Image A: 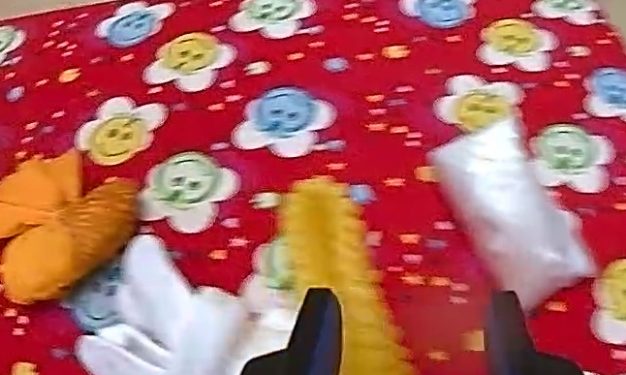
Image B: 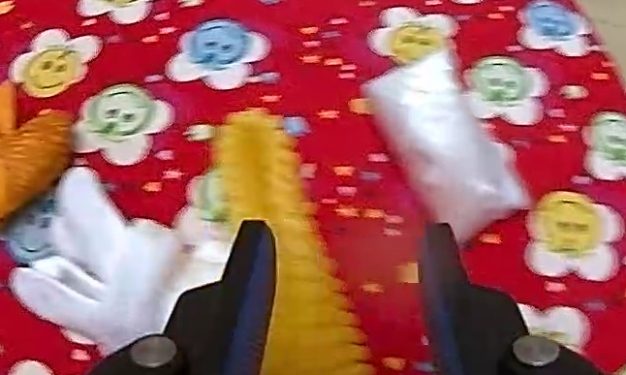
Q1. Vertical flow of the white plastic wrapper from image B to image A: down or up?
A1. down

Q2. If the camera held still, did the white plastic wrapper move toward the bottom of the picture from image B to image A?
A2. yes

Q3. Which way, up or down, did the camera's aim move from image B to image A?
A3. up

